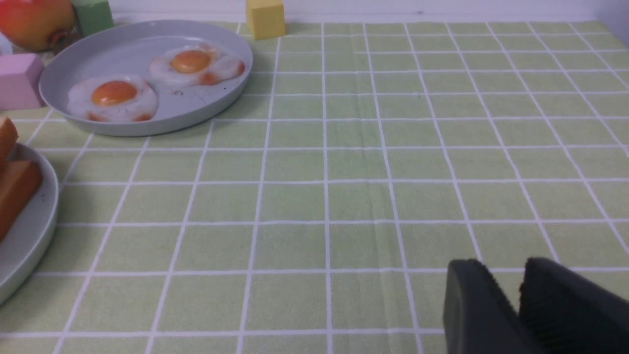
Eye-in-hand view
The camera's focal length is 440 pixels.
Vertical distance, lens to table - 228 millimetres
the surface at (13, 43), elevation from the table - 18 millimetres
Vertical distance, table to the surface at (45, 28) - 31 millimetres
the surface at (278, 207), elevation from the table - 0 millimetres
